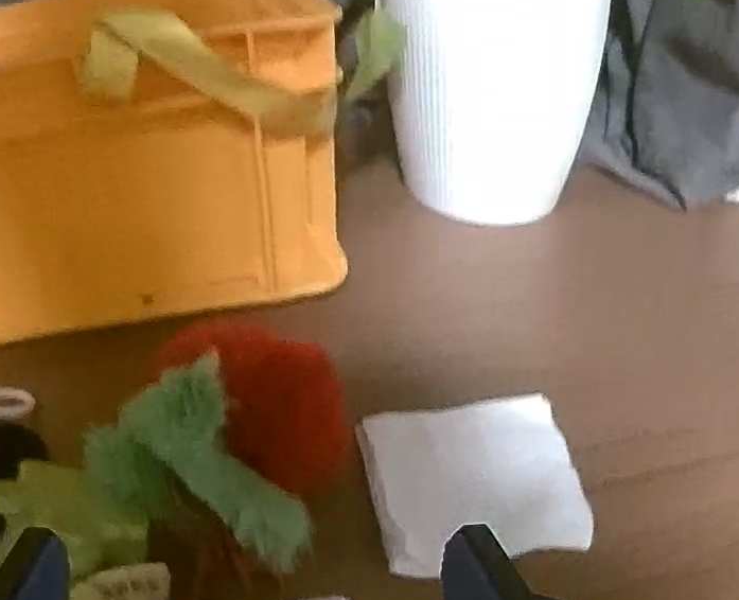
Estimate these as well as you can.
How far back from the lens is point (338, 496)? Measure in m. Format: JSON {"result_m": 0.231}
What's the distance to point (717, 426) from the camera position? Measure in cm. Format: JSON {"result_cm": 26.6}
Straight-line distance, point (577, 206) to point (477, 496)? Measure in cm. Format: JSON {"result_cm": 25.4}
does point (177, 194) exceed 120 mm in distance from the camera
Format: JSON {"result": true}
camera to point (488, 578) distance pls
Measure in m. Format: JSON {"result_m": 0.093}
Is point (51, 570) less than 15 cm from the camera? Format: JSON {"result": true}
